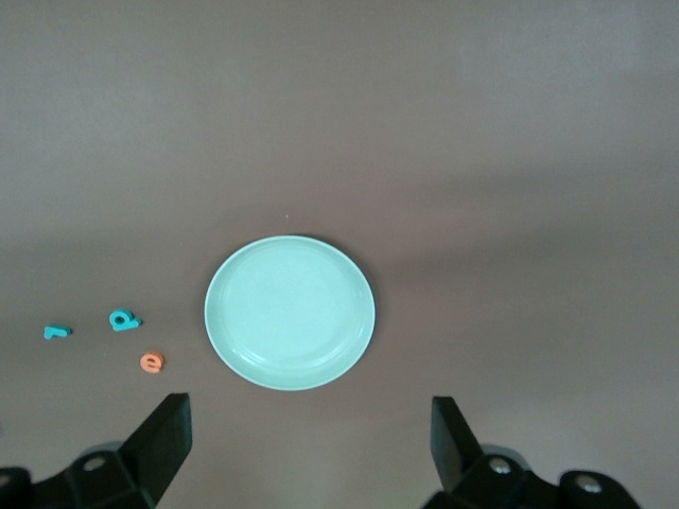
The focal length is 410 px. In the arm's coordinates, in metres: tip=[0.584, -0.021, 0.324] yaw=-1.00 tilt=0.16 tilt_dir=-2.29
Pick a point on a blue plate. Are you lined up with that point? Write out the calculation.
Blue plate: at (291, 304)
Going straight down, the gripper lands at: (317, 233)
Error right in the picture ≈ -0.034 m
Error up in the picture ≈ -0.088 m
Picture right, in the arm's axes = (cos(yaw), sin(yaw)) = (cos(-1.00), sin(-1.00)) = (0.540, -0.841)
Picture up, in the arm's axes = (-sin(yaw), cos(yaw)) = (0.841, 0.540)
Move = error right × picture right + error up × picture up = -0.034 × (0.540, -0.841) + (-0.088) × (0.841, 0.540) = (-0.092, -0.019) m
Goal = tip + move = (0.584, -0.021) + (-0.092, -0.019) = (0.492, -0.040) m
Length of the move = √((-0.092)² + (-0.019)²) = 0.094 m
Lined up (within 0.02 m)? 0.094 ≥ 0.02, so no
